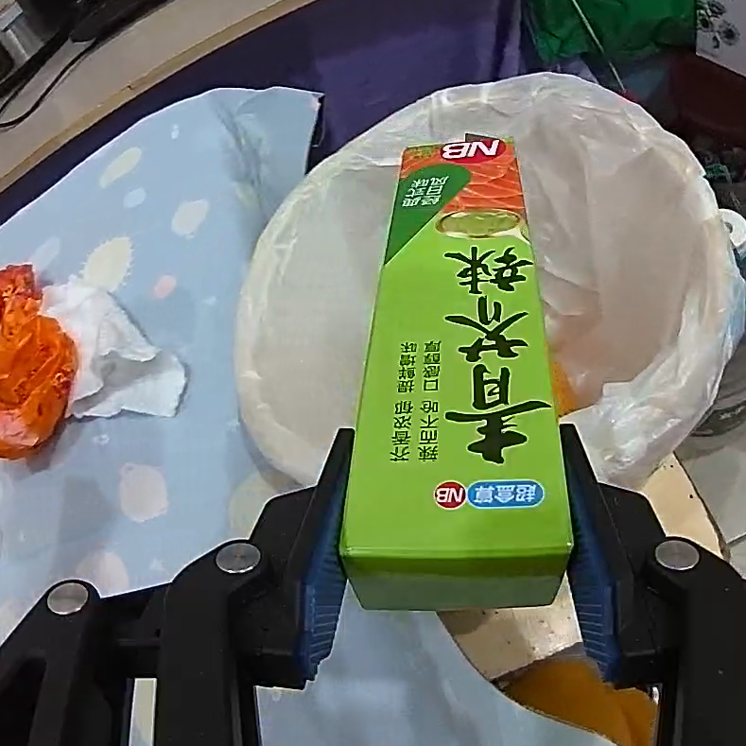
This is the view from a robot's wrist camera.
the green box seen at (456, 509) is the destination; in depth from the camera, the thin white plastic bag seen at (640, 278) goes closer
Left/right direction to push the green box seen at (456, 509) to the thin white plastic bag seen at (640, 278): right.
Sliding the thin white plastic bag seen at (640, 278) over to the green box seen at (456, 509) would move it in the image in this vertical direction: down.
